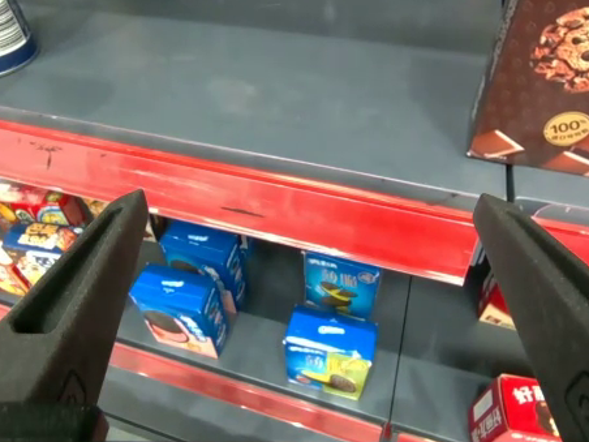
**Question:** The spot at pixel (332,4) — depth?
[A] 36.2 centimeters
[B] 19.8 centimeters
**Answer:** [A] 36.2 centimeters

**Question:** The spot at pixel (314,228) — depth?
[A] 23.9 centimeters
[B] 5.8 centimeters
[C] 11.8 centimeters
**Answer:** [A] 23.9 centimeters

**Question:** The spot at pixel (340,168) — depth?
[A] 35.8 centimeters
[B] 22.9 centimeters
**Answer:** [B] 22.9 centimeters

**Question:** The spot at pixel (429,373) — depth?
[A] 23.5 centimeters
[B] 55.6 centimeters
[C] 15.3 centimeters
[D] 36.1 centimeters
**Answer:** [B] 55.6 centimeters

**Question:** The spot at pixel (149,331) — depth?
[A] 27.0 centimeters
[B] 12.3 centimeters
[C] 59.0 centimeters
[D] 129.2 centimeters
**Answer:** [C] 59.0 centimeters

